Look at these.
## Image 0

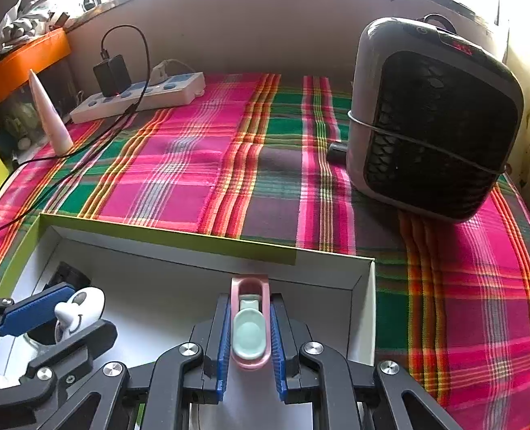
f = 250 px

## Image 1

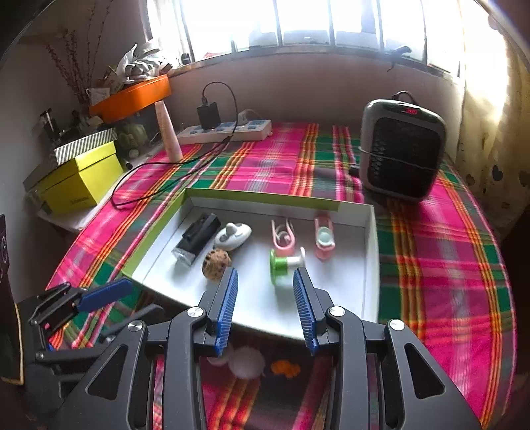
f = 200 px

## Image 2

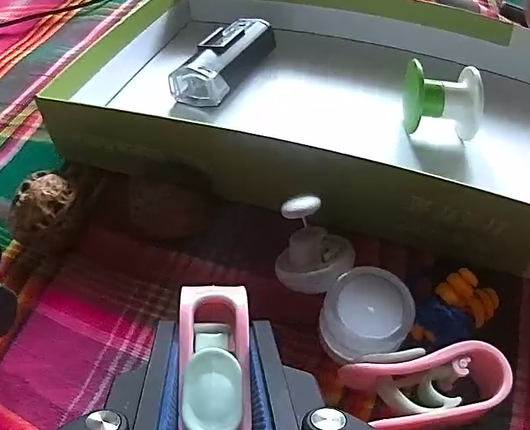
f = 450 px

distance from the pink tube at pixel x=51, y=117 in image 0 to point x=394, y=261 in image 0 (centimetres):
41.9
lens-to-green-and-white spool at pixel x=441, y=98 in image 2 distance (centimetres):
17.5
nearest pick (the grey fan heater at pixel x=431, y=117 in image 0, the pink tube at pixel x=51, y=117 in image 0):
grey fan heater
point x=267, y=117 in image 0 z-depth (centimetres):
26.5
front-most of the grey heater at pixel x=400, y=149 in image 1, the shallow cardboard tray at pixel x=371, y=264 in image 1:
shallow cardboard tray
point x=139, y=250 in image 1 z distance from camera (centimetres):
19.8
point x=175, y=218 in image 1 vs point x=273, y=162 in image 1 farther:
point x=273, y=162 in image 1
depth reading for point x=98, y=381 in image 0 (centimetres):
5.0
